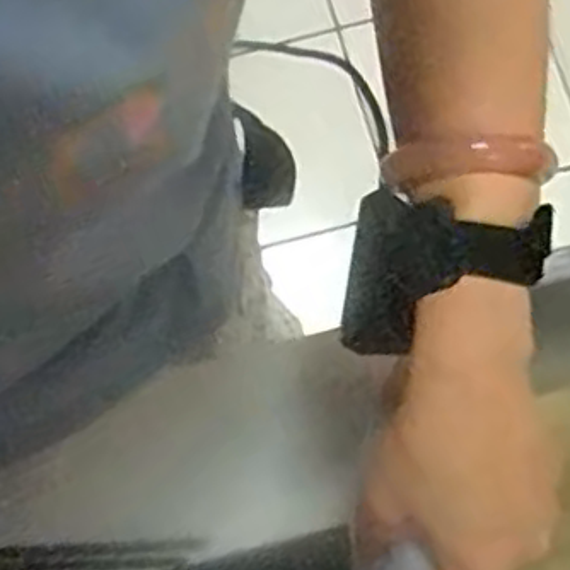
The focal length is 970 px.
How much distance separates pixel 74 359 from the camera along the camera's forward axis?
0.429 metres

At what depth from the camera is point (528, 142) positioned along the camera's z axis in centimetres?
38.3

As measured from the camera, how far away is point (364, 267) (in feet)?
1.379

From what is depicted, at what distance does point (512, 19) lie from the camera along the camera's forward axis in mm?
378

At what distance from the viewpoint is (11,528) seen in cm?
53.5

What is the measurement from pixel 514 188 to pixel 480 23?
2.57 inches

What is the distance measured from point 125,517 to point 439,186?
0.898ft

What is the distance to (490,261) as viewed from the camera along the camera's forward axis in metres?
0.373

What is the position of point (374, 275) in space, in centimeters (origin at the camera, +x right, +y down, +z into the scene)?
(3.8, -0.4, 41.7)

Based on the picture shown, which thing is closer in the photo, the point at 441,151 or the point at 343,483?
the point at 441,151

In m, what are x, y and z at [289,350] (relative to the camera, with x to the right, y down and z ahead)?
(0.002, 0.038, 0.559)

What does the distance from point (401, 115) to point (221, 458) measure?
0.787ft

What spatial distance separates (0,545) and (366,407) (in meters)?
0.219

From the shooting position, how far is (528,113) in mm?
384

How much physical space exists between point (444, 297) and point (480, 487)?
77 mm

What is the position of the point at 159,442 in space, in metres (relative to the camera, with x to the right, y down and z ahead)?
(-0.072, 0.090, 0.551)

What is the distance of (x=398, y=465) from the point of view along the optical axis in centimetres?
39.2

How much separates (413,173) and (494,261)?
2.03 inches

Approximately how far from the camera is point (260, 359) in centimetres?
55.9
